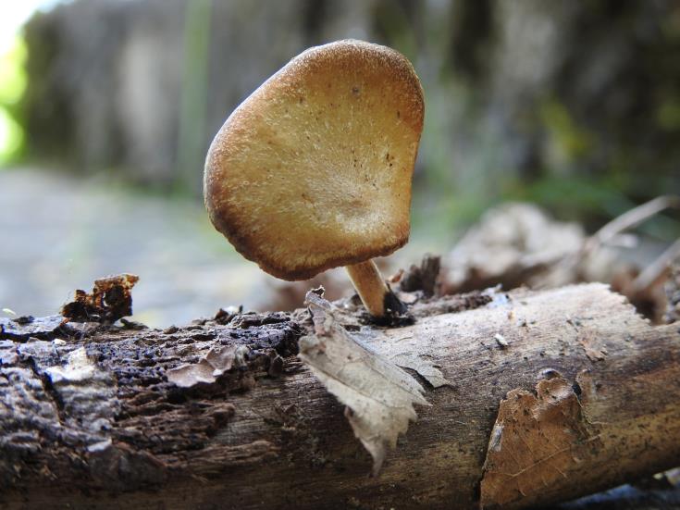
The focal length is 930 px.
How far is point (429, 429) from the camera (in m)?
0.121
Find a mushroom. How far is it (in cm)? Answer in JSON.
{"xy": [320, 167], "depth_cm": 12.3}
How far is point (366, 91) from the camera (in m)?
0.125
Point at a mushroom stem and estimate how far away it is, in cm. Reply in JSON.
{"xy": [374, 289], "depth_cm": 13.7}
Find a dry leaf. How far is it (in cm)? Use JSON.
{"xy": [360, 382], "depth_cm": 11.6}
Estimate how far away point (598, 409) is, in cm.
12.7
